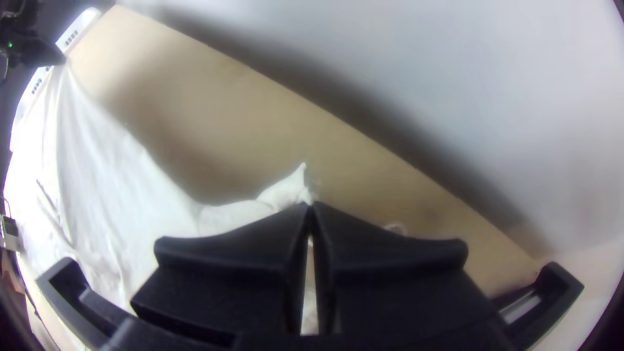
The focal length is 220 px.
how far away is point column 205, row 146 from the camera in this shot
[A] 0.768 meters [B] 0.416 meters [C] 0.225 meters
C

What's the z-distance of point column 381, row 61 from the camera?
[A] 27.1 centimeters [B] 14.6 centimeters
A

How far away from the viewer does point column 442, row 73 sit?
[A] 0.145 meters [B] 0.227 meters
B

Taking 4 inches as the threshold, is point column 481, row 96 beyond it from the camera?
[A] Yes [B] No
A

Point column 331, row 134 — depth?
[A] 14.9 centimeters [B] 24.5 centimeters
B

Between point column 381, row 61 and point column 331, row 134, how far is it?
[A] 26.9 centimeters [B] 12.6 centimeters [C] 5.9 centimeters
B

